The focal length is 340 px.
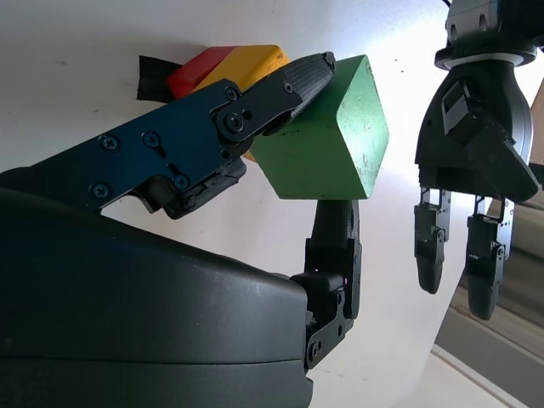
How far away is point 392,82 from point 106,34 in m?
0.29

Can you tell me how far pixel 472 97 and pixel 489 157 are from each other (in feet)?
0.18

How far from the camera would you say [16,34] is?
0.19 m

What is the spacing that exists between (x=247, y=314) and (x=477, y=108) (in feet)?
0.75

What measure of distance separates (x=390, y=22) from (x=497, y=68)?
0.451ft

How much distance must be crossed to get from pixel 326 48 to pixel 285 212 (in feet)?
0.53

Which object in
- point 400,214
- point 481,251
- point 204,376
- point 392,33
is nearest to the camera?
point 204,376

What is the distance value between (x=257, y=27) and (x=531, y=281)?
72.45 inches

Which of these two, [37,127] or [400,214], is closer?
[37,127]

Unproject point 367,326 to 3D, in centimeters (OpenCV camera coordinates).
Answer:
(14.1, 19.5, 53.3)

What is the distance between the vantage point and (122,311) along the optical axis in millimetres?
54

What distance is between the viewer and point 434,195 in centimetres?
30.5

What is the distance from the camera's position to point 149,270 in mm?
58

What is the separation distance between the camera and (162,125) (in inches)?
3.17

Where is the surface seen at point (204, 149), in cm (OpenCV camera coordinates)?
(-1.9, -1.4, 8.6)

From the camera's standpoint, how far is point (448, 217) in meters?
0.30

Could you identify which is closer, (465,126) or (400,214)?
(465,126)

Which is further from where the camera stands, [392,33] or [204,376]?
[392,33]

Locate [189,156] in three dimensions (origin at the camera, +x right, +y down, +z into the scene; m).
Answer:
(-0.022, -0.012, 0.084)

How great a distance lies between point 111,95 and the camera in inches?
8.76

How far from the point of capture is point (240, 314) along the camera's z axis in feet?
0.24

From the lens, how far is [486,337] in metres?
1.67

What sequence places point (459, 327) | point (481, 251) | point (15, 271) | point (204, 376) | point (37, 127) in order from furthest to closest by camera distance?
1. point (459, 327)
2. point (481, 251)
3. point (37, 127)
4. point (204, 376)
5. point (15, 271)
